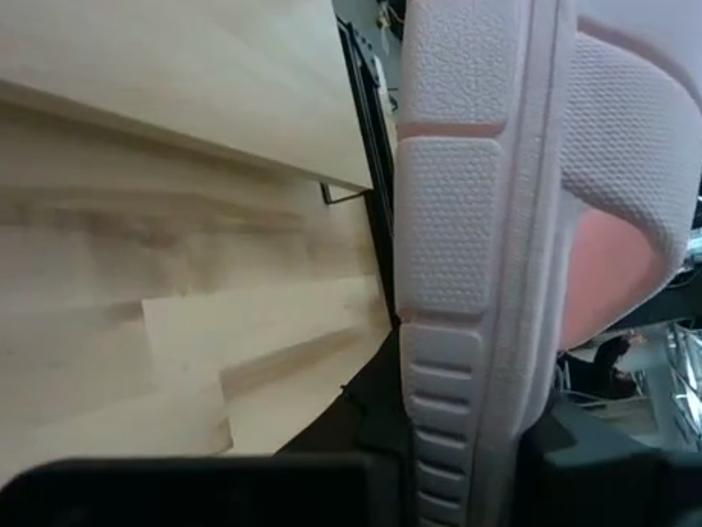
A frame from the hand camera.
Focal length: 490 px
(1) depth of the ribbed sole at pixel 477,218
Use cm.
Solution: 6.2 centimeters
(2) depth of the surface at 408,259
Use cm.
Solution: 6.6 centimeters
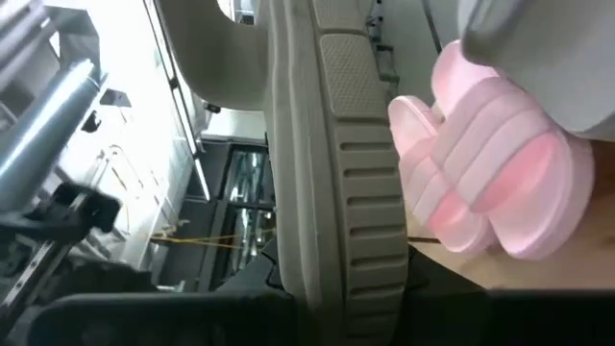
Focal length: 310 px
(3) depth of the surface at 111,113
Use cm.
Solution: 267.3 centimeters
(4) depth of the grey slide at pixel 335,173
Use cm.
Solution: 6.3 centimeters
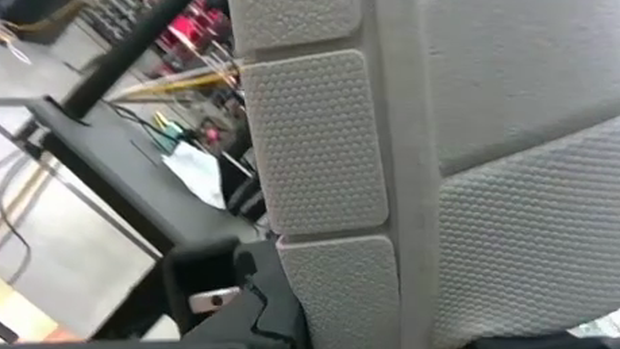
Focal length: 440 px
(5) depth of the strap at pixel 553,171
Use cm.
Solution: 6.5 centimeters
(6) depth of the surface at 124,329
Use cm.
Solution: 72.6 centimeters
